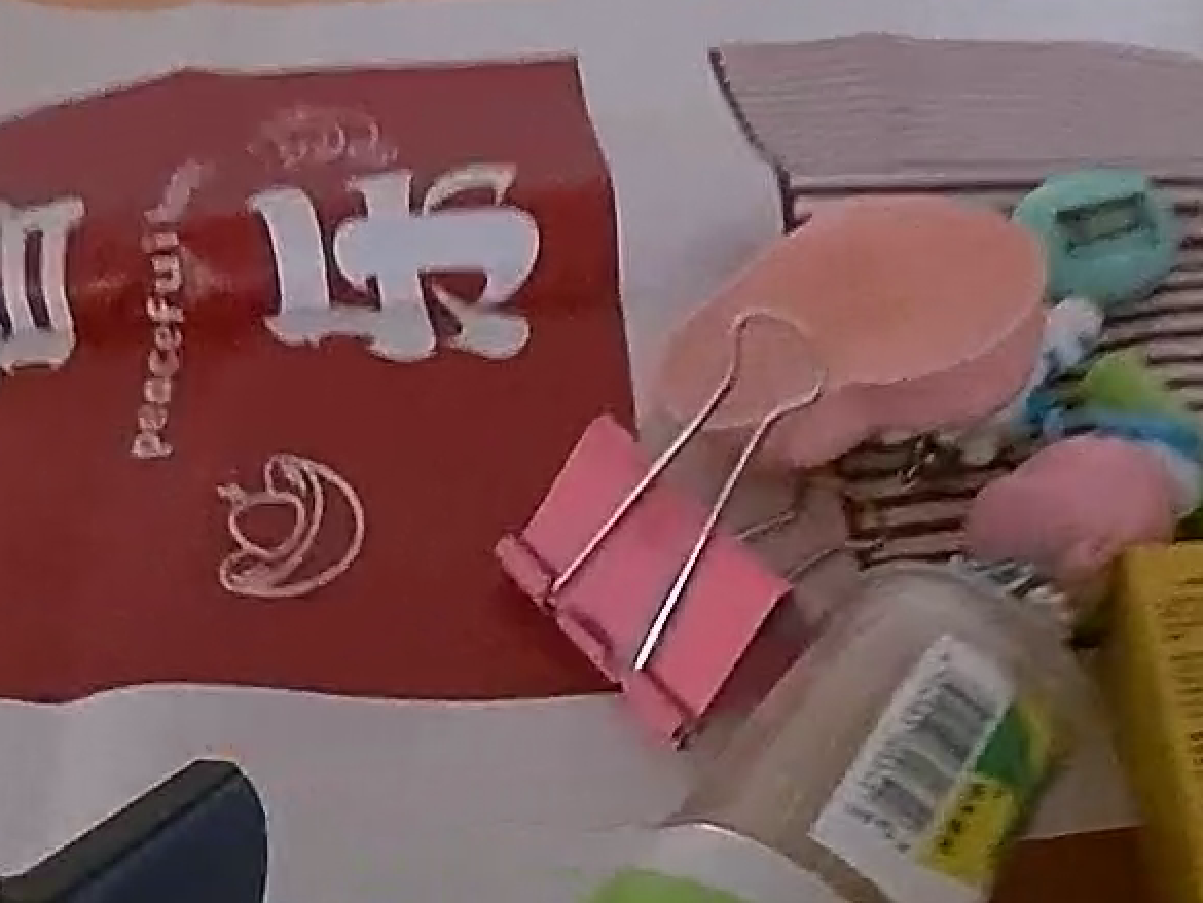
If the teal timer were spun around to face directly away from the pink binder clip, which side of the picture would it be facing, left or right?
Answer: right
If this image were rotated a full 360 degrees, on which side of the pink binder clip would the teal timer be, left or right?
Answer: right
